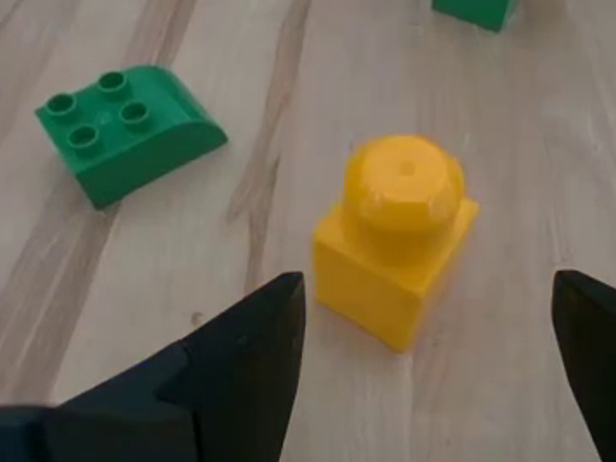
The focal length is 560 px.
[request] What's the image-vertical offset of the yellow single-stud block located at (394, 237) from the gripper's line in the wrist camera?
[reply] The yellow single-stud block located at (394, 237) is 11 millimetres up.
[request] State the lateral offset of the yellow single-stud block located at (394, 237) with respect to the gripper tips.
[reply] Roughly 7 millimetres left.
